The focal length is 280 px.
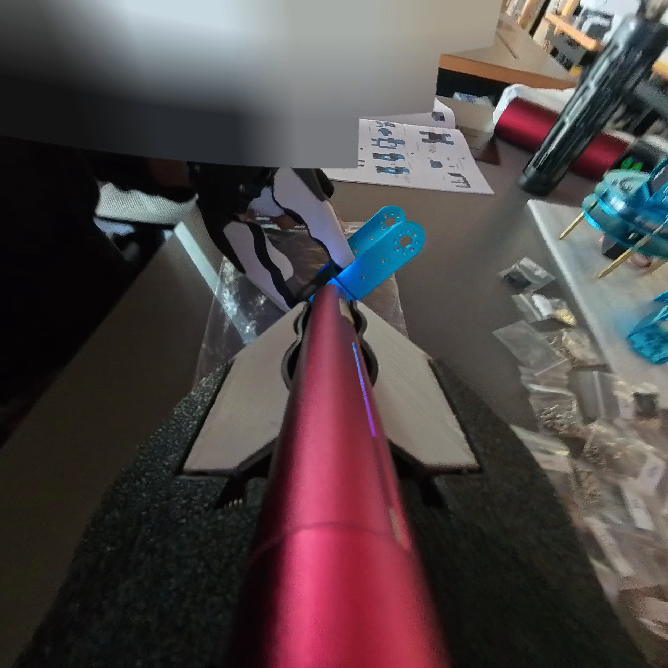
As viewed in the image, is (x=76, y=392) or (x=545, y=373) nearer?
(x=76, y=392)

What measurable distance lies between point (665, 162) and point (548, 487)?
1.408 ft

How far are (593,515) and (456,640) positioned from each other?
226 mm

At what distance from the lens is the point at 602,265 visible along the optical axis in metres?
0.34

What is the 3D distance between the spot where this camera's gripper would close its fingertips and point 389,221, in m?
0.16

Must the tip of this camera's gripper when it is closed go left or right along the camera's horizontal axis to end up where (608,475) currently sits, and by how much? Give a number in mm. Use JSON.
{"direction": "right", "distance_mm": 197}

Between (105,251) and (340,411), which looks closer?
(340,411)

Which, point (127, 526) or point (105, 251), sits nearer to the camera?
point (127, 526)

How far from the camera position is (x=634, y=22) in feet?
0.97

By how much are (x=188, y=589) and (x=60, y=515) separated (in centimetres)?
18.6

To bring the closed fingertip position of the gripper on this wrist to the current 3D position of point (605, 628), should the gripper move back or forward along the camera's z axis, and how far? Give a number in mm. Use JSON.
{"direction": "back", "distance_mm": 110}

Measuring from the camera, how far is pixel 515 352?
0.839 feet

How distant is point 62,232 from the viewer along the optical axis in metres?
0.26

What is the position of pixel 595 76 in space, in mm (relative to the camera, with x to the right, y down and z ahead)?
(311, -306, 333)

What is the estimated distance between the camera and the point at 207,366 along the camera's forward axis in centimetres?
21.7

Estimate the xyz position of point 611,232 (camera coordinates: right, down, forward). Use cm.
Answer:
(29.6, -10.8, 30.0)

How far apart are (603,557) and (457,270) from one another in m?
0.25

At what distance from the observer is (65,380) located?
0.20m

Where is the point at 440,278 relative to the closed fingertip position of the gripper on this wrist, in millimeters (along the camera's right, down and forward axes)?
(116, -45, 150)

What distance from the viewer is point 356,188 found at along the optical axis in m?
0.38

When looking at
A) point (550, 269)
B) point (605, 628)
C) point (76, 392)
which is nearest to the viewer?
point (605, 628)

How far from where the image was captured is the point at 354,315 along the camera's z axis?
0.12m

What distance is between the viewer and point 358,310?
124 millimetres

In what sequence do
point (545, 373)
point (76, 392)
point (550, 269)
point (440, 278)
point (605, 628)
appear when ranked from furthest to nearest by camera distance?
point (550, 269) > point (440, 278) > point (545, 373) > point (76, 392) > point (605, 628)

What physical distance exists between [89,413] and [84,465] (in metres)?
0.03

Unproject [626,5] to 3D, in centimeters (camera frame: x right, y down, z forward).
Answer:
(197.9, -222.6, 189.6)

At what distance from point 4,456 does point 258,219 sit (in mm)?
279
